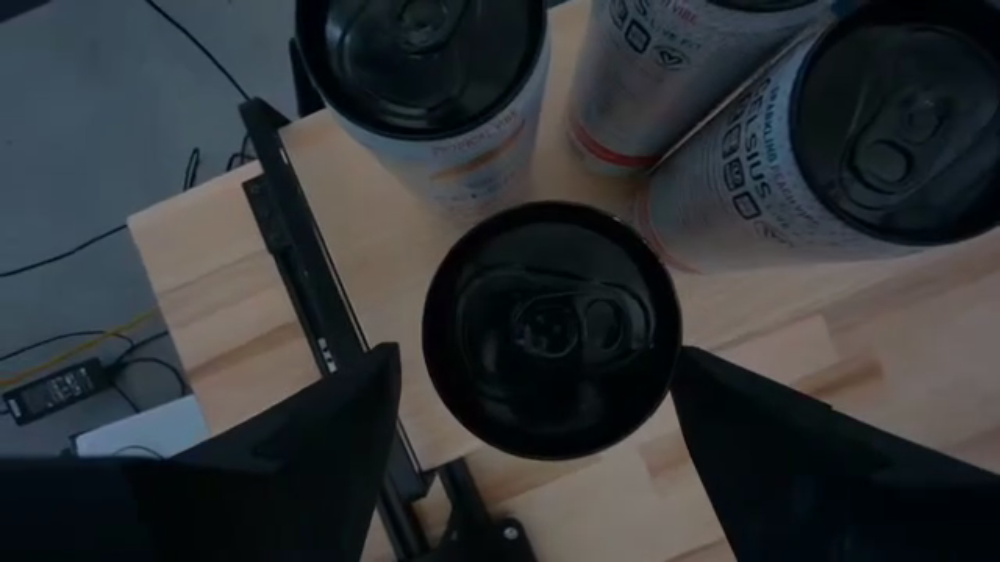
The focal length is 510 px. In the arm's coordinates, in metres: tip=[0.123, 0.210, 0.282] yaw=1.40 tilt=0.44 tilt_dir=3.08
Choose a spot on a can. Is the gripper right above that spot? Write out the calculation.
Can: pixel (428, 67)
Where the gripper would land: (550, 374)
Error right in the image ~ -0.026 m
Error up in the image ~ 0.066 m
Image right, in the arm's axes = (cos(yaw), sin(yaw)) = (cos(1.40), sin(1.40)) = (0.170, 0.985)
Image up, in the arm's axes = (-sin(yaw), cos(yaw)) = (-0.985, 0.170)
Move = error right * image right + error up * image up = -0.026 * (0.170, 0.985) + 0.066 * (-0.985, 0.170) = (-0.069, -0.014) m
New position = tip + move = (0.123, 0.210) + (-0.069, -0.014) = (0.054, 0.196) m
Distance to move = sqrt((-0.069)**2 + (-0.014)**2) = 0.070 m
Lined up (within 0.02 m)? 0.070 >= 0.02, so no
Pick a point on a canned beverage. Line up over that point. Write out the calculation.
Canned beverage: pixel (838, 170)
Where the gripper would land: (550, 374)
Error right in the image ~ 0.063 m
Error up in the image ~ 0.043 m
Image right, in the arm's axes = (cos(yaw), sin(yaw)) = (cos(1.40), sin(1.40)) = (0.170, 0.985)
Image up, in the arm's axes = (-sin(yaw), cos(yaw)) = (-0.985, 0.170)
Move = error right * image right + error up * image up = 0.063 * (0.170, 0.985) + 0.043 * (-0.985, 0.170) = (-0.032, 0.069) m
New position = tip + move = (0.123, 0.210) + (-0.032, 0.069) = (0.091, 0.279) m
Distance to move = sqrt((-0.032)**2 + 0.069**2) = 0.076 m
Already lined up (within 0.02 m)? 0.076 >= 0.02, so no
